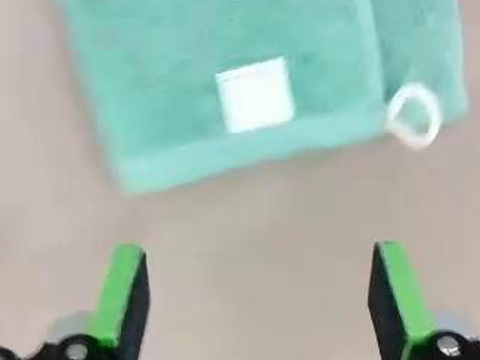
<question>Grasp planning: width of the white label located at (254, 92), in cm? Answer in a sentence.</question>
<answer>For the white label located at (254, 92), the width is 3.6cm.</answer>
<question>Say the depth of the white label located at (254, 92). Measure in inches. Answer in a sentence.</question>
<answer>The range from the camera to the white label located at (254, 92) is 10.8in.</answer>
